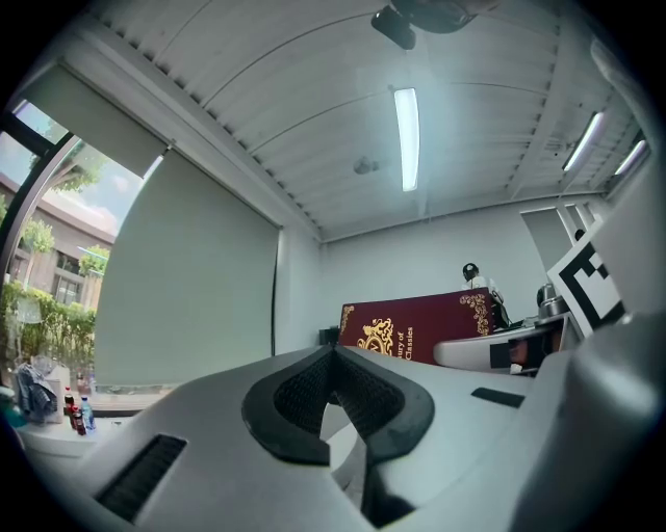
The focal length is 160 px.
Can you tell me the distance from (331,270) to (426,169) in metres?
2.331

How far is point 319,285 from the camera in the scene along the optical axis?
288.6 cm

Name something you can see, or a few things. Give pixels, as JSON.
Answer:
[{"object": "dark red book", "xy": [417, 327]}]

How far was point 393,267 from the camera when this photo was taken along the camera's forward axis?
2683 mm

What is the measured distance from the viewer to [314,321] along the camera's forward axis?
2418mm

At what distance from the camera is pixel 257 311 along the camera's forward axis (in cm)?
173.1

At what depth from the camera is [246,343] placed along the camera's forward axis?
1.463 meters

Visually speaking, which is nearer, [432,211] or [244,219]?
[244,219]

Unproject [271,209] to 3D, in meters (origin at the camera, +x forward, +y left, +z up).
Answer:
(2.063, 0.864, 0.808)

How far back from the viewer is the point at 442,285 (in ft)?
7.468

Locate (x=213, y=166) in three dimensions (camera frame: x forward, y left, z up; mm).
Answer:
(1245, 1236, 1044)

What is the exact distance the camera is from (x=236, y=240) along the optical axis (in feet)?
5.316

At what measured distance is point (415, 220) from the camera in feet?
8.599

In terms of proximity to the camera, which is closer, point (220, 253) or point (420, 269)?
point (220, 253)

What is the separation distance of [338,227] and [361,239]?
52.7 cm

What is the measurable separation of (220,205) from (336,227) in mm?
2138

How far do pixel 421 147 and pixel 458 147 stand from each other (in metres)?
0.537

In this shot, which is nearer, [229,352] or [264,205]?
[229,352]
